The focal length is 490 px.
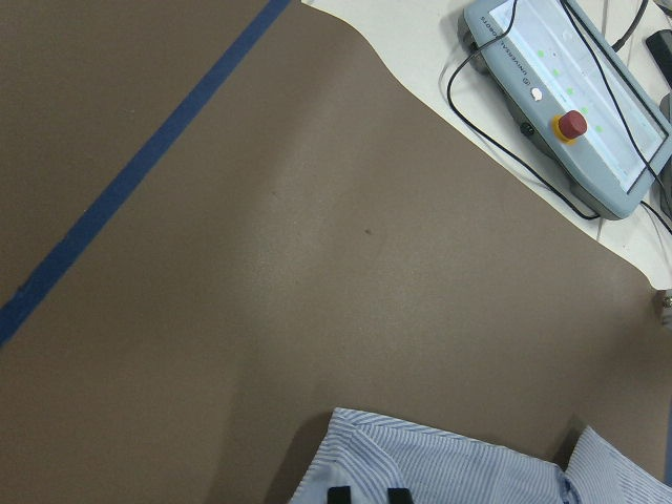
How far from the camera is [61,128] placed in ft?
0.74

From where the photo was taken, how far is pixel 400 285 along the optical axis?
28.7 cm

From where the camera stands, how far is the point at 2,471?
0.18 meters

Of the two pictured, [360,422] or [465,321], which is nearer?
[360,422]

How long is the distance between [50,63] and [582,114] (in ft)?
1.79

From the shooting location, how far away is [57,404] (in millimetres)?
193

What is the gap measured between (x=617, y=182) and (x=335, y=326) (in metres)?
0.45

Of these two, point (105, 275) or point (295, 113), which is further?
point (295, 113)

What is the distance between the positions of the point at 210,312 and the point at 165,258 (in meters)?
0.03

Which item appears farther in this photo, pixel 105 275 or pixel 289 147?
pixel 289 147

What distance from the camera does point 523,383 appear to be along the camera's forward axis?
1.006 feet

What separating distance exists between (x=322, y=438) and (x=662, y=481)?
0.26 m

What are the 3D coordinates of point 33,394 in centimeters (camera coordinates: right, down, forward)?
(-11.9, 5.5, 19.1)

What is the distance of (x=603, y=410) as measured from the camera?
1.087 ft

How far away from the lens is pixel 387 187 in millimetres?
305

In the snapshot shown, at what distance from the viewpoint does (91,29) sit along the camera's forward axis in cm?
24.8

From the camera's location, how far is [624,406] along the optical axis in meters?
0.34

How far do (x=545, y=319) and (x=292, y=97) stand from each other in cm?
22.2

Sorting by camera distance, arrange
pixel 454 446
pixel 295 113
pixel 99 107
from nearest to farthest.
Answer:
pixel 99 107 → pixel 454 446 → pixel 295 113

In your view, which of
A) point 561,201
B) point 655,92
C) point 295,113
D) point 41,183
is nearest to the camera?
point 41,183

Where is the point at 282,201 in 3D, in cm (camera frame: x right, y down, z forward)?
(-2.9, -3.0, 26.8)

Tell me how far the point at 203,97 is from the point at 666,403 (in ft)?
1.27

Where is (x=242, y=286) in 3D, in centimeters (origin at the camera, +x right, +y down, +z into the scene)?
(-4.7, 1.6, 24.3)
